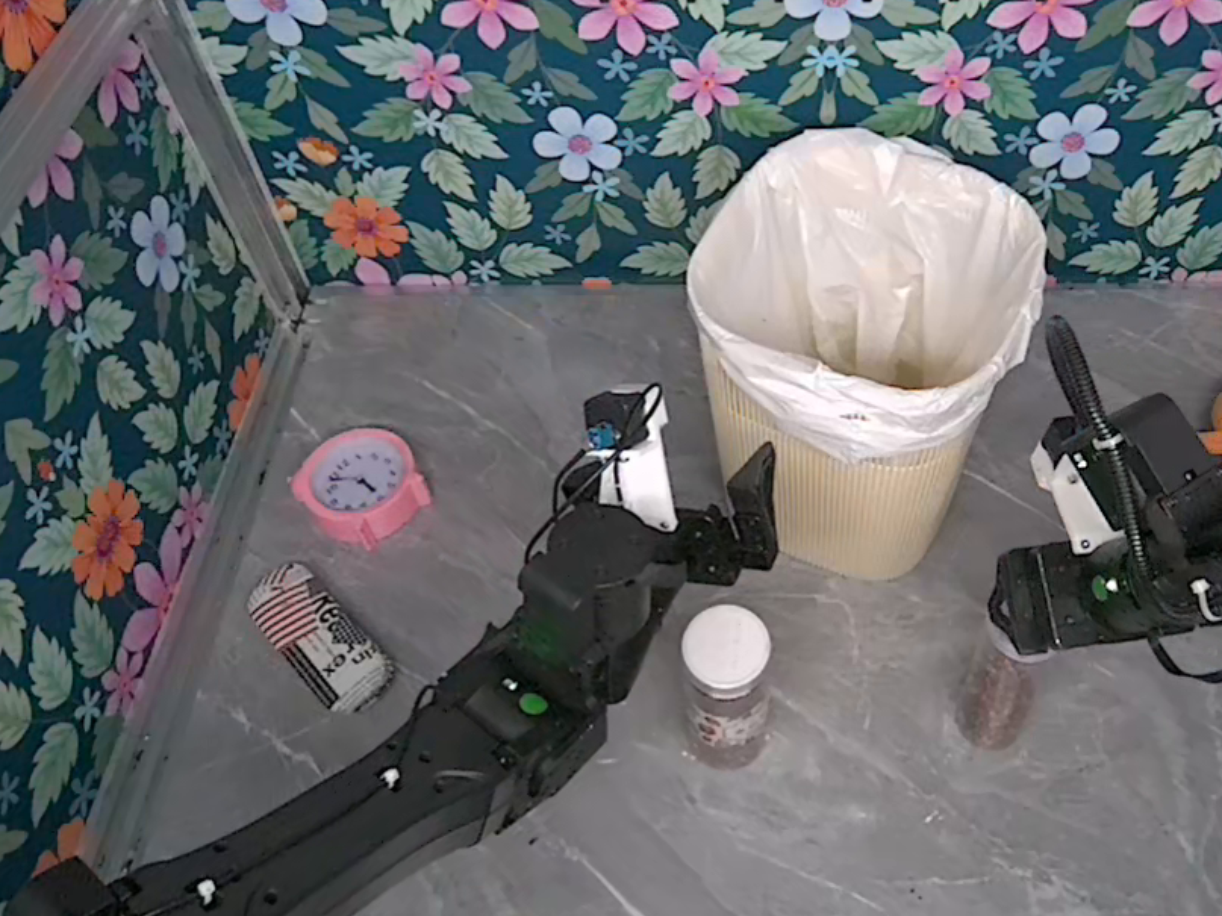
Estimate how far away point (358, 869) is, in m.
0.496
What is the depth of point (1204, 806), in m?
0.876
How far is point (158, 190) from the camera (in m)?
1.029
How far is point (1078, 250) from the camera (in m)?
1.228
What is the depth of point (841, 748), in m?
0.905
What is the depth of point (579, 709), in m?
0.629
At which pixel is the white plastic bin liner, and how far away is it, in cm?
(882, 289), 98.7 cm
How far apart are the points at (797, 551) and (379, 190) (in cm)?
58.4
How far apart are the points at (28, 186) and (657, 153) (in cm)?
54.0
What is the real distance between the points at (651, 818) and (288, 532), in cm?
44.6
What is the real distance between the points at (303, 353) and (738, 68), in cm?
55.8
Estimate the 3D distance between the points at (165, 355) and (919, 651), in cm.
74.9
